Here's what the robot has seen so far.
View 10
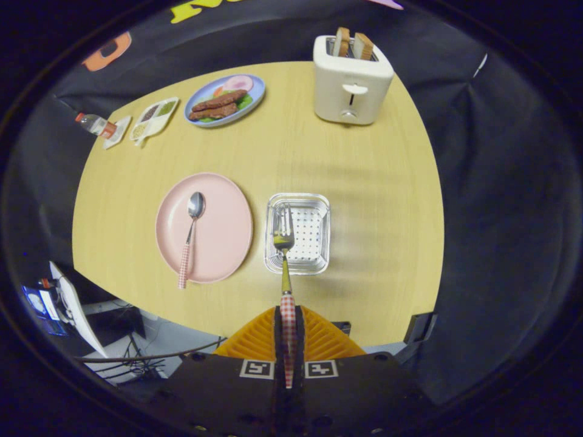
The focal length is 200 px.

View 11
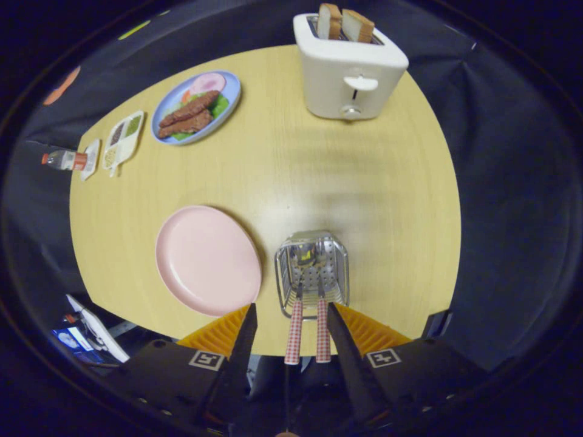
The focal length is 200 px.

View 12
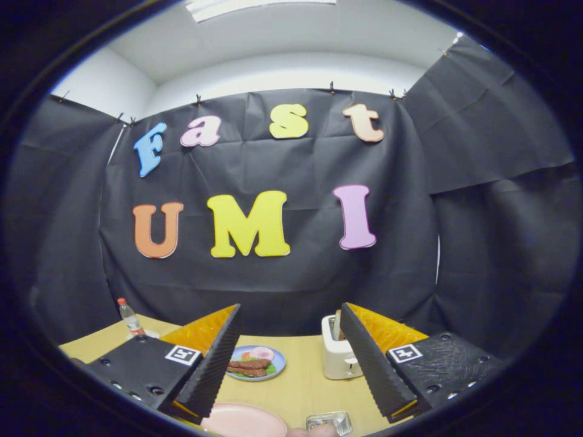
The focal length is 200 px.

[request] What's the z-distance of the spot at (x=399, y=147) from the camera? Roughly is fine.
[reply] 827 mm.
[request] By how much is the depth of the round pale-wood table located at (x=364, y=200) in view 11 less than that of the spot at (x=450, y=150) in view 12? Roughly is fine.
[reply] 338 mm.
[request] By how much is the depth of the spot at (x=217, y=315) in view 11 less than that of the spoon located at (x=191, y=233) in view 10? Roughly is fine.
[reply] 45 mm.
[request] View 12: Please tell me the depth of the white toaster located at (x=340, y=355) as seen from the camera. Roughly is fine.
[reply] 318 mm.
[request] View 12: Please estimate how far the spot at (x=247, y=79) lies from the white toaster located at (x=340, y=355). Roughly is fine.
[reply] 1581 mm.
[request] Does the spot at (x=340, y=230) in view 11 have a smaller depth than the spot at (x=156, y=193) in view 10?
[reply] Yes.
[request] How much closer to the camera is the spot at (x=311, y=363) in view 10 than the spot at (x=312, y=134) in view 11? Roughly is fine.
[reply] 230 mm.
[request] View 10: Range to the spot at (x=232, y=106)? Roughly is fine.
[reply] 338 mm.
